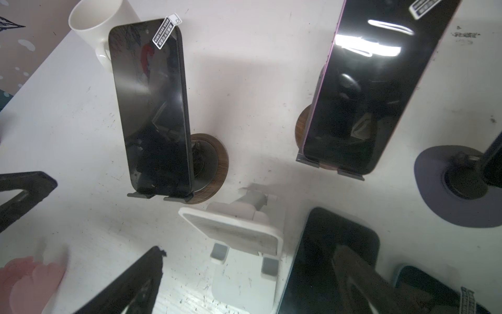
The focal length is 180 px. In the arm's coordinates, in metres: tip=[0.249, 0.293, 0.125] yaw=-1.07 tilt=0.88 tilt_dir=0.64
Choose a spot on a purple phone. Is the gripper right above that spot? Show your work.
Purple phone: pixel (374, 89)
Going straight down, the gripper lands at: (265, 243)
Gap right in the image ≈ 0.104 m
Gap up in the image ≈ 0.113 m
Image right, in the arm's axes = (cos(yaw), sin(yaw)) = (cos(-1.07), sin(-1.07)) = (0.480, -0.877)
Image up, in the arm's axes = (-sin(yaw), cos(yaw)) = (0.877, 0.480)
Move = gap right × image right + gap up × image up = 0.104 × (0.480, -0.877) + 0.113 × (0.877, 0.480) = (0.149, -0.037) m
Target = tip + move = (0.249, 0.293) + (0.149, -0.037) = (0.398, 0.256) m
Distance to move = √(0.149² + (-0.037)²) = 0.154 m
Lined up (within 0.02 m)? 0.154 ≥ 0.02, so no
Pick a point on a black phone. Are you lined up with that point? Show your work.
Black phone: pixel (152, 108)
Going straight down, the gripper lands at: (265, 243)
Gap right in the image ≈ -0.092 m
Gap up in the image ≈ 0.109 m
Image right, in the arm's axes = (cos(yaw), sin(yaw)) = (cos(-1.07), sin(-1.07)) = (0.480, -0.877)
Image up, in the arm's axes = (-sin(yaw), cos(yaw)) = (0.877, 0.480)
Move = gap right × image right + gap up × image up = -0.092 × (0.480, -0.877) + 0.109 × (0.877, 0.480) = (0.051, 0.133) m
Target = tip + move = (0.249, 0.293) + (0.051, 0.133) = (0.300, 0.426) m
Distance to move = √(0.051² + 0.133²) = 0.142 m
Lined up (within 0.02 m)? 0.142 ≥ 0.02, so no
